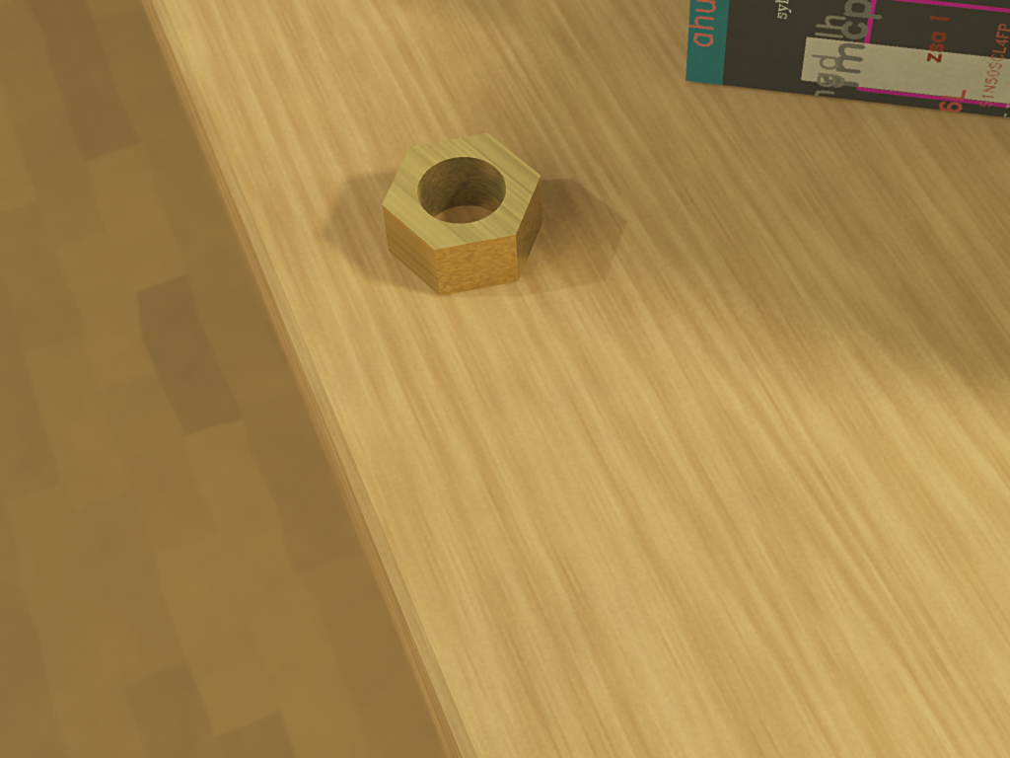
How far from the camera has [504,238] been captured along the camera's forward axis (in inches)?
12.49

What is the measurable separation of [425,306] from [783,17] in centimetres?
8.8

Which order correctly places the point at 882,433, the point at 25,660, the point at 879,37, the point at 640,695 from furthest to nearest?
the point at 25,660 → the point at 879,37 → the point at 882,433 → the point at 640,695

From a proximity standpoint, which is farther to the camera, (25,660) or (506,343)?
(25,660)

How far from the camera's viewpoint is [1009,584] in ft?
0.943

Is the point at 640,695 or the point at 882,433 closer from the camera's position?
the point at 640,695

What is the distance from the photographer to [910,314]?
320 millimetres

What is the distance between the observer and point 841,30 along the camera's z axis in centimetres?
33.7

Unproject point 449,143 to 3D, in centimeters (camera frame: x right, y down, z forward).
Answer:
(-1.0, -4.4, 33.1)

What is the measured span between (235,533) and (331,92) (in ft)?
2.638

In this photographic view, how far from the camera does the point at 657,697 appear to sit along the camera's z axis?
27.8 cm

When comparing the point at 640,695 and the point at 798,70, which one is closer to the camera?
the point at 640,695

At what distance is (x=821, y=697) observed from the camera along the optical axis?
0.277 metres

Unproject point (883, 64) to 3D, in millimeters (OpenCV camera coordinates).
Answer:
(73, -61, 342)

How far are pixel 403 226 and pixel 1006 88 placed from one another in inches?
4.71

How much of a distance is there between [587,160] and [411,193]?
0.040 m

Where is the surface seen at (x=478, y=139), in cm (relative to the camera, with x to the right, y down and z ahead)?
(-0.5, -4.5, 33.1)

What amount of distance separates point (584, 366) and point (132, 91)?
1121 millimetres

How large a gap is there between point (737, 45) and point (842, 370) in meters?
0.072

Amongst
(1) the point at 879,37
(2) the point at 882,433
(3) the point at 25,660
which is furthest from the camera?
(3) the point at 25,660

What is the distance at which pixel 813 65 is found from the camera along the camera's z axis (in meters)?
0.346

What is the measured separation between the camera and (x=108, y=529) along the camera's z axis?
3.744 feet

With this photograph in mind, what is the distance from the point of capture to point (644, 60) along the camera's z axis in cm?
36.1
